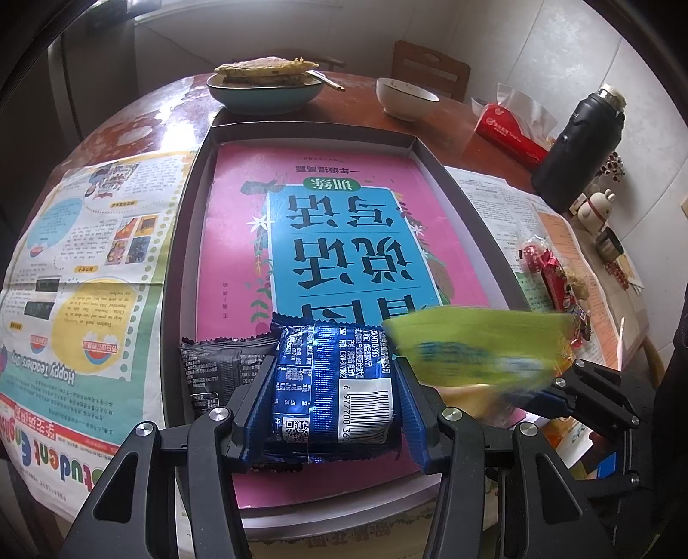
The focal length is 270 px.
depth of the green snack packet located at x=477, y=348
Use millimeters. roughly 106 mm
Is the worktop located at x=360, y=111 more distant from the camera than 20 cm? yes
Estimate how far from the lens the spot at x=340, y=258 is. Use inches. roughly 7.2 in
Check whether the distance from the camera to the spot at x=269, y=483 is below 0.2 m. yes
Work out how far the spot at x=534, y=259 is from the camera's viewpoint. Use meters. roughly 0.223 m
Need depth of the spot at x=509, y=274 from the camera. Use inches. roughly 6.9 in
